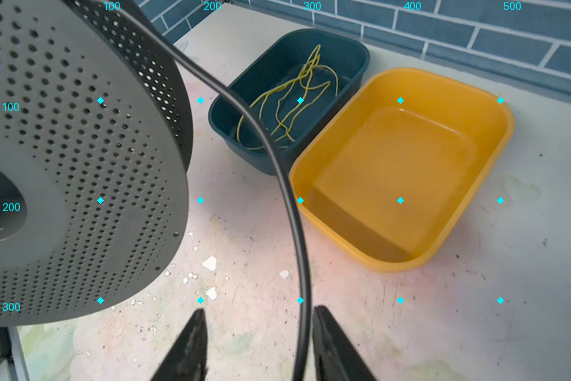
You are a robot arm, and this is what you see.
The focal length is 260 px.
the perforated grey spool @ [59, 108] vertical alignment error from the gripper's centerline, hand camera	up by 6.4 centimeters
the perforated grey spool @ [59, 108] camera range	9.5 centimeters
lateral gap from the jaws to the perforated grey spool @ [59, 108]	left by 7.0 centimeters
